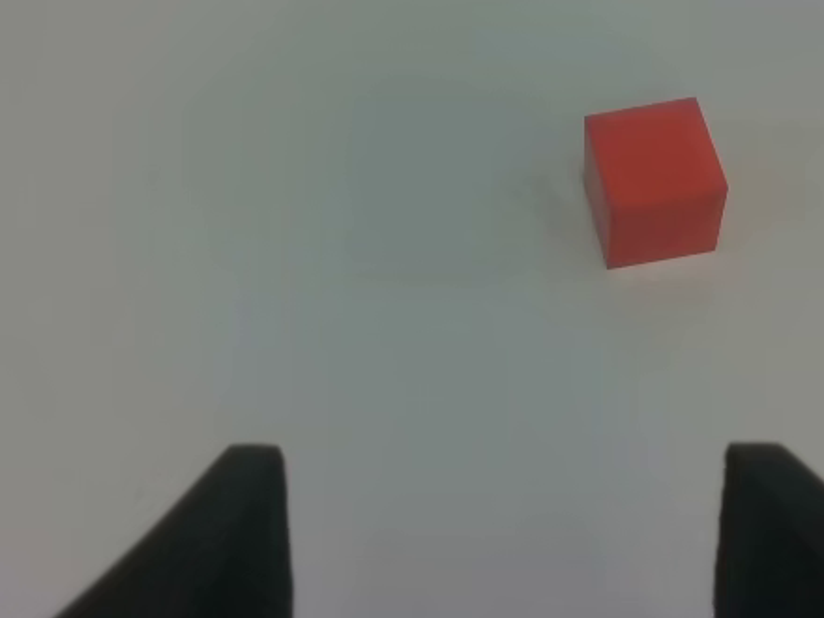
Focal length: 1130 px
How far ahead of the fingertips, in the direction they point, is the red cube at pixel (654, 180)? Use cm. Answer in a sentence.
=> The remaining forward travel before the fingers are even with the red cube at pixel (654, 180) is 23.4 centimetres.
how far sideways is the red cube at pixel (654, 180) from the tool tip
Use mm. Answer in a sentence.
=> To line the gripper up with the red cube at pixel (654, 180), it needs to move 53 millimetres to the right.
